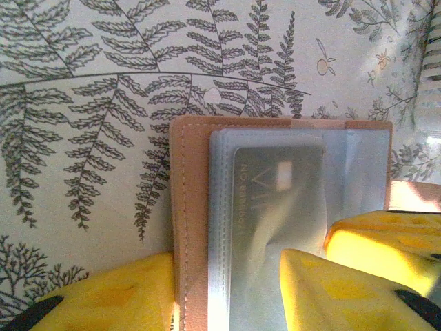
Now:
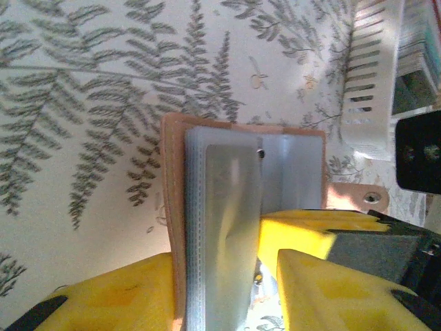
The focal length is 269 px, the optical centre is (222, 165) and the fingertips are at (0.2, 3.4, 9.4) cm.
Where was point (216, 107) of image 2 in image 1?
[280, 100]
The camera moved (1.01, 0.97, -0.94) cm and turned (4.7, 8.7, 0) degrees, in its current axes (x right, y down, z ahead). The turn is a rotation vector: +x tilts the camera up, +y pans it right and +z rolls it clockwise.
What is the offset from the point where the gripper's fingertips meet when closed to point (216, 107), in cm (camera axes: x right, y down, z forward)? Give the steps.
Same point in image 1: (280, 100)
Lens distortion: small
With the camera's turn undone = (280, 100) rotated by (-4.7, -8.7, 0) degrees = (238, 124)
Disparity in x = 238 - 216 = 22 px
Pixels from centre = 238 - 222 = 16 px
Depth = (focal length * move right - pixels from centre * move ahead) / disparity = (269 * 1.01 - 16 * (-0.94)) / 22 = (271.69 - (-15.04)) / 22 = 286.73 / 22 = 13.0 cm
Right of the camera = (x - centre x) * depth / focal length = (216 - 222) * 13.0 / 269 = -0.3 cm
Down from the camera = (y - centre y) * depth / focal length = (107 - 165) * 13.0 / 269 = -2.8 cm
From the fingertips = (right, down, depth) - fingertips = (-0.3, -2.8, 13.0) - (0.2, 3.4, 9.4) = (-0.5, -6.2, 3.6) cm
Would closing now pinch that exact spot? no
